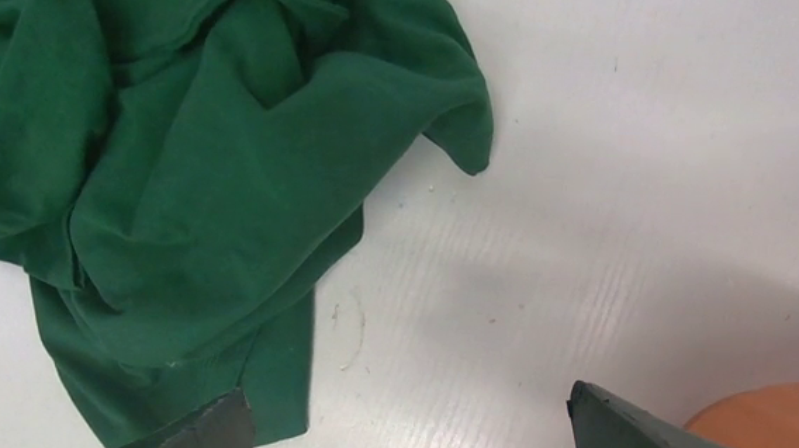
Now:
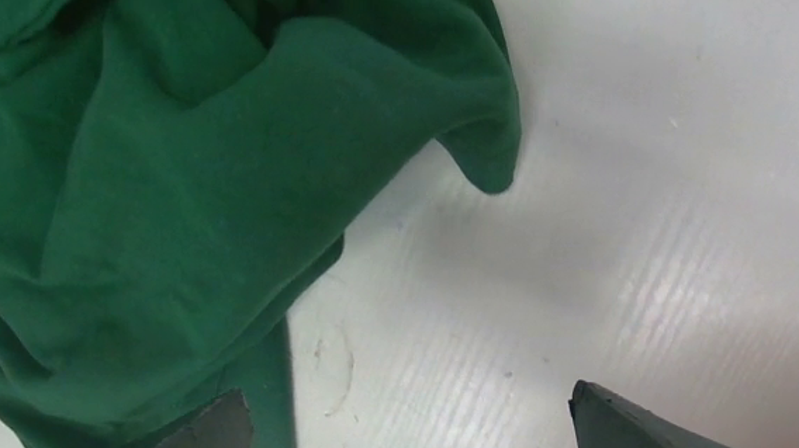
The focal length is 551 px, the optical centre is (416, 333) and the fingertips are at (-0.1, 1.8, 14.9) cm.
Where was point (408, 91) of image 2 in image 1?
[410, 87]
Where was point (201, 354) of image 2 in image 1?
[252, 299]
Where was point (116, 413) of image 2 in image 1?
[173, 352]
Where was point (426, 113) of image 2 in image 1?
[423, 101]
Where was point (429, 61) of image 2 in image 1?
[424, 70]
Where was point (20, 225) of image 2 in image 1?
[117, 191]
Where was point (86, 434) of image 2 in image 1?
[125, 386]
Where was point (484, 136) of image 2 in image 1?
[468, 120]
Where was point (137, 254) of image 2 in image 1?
[209, 216]
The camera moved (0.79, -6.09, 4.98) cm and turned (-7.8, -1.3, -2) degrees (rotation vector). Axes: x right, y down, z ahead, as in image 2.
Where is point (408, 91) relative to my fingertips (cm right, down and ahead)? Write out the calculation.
Same point in image 1: (410, 87)
Lens distortion: small
Corrected for the turn = (410, 87) rotated by (7.8, 1.3, 2) degrees = (433, -9)
Parallax in y = -9 - 91 = -100 px
Pixels from centre = -9 - 333 = -342 px
Depth = (focal length · move down - pixels from centre · move ahead) / parallax = (551 · (-6.09) - (-342) · 4.98) / (-100) = (-3355.59 - (-1703.16)) / (-100) = -1652.43 / (-100) = 16.5 cm
Right of the camera = (x - centre x) · depth / focal length = (408 - 416) · 16.5 / 551 = -0.2 cm
Down from the camera = (y - centre y) · depth / focal length = (91 - 333) · 16.5 / 551 = -7.2 cm
Offset = (right, down, depth) - fingertips = (-0.2, -7.2, 16.5) - (-0.1, 1.8, 14.9) = (-0.1, -9.0, 1.6) cm
If I closed now, would that point be between the fingertips? no
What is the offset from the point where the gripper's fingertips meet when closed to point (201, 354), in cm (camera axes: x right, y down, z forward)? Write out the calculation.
Same point in image 1: (252, 299)
Lens distortion: small
Corrected for the turn = (252, 299) rotated by (7.8, 1.3, 2) degrees = (265, 217)
Parallax in y = 217 - 354 = -137 px
Pixels from centre = 217 - 333 = -116 px
Depth = (focal length · move down - pixels from centre · move ahead) / parallax = (551 · (-6.09) - (-116) · 4.98) / (-137) = (-3355.59 - (-577.68)) / (-137) = -2777.91 / (-137) = 20.3 cm
Right of the camera = (x - centre x) · depth / focal length = (201 - 416) · 20.3 / 551 = -7.9 cm
Down from the camera = (y - centre y) · depth / focal length = (354 - 333) · 20.3 / 551 = 0.8 cm
Offset = (right, down, depth) - fingertips = (-7.9, 0.8, 20.3) - (-0.1, 1.8, 14.9) = (-7.8, -1.0, 5.4) cm
If I closed now, would that point be between the fingertips? no
